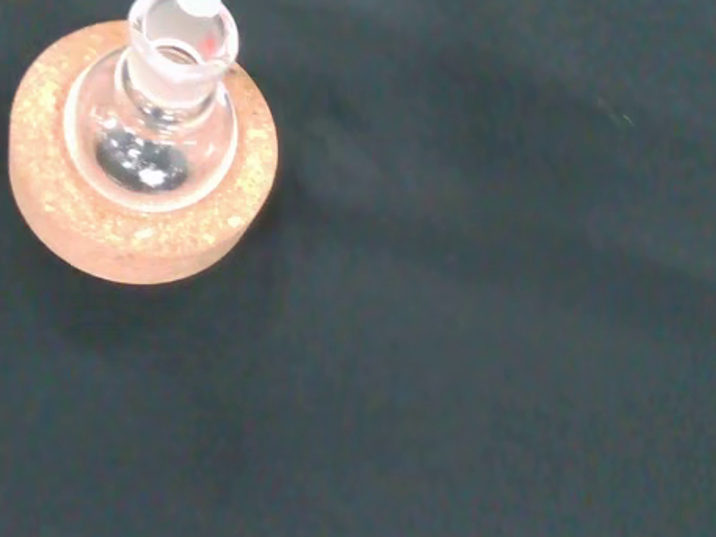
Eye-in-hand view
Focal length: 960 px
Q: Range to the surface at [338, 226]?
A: 334 millimetres
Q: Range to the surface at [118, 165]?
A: 281 millimetres
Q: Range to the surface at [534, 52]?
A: 388 millimetres
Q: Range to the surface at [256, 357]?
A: 310 millimetres
